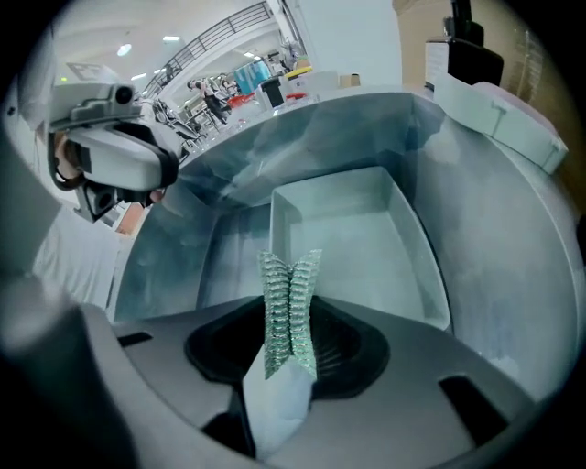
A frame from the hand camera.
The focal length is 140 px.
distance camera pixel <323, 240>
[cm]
Roughly 18 centimetres
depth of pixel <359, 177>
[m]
Roughly 0.17 metres
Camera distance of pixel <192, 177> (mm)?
Roughly 180 millimetres
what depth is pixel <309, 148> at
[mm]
Roughly 154 millimetres
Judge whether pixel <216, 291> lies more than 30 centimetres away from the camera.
No
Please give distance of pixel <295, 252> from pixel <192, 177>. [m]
Roughly 0.19 metres
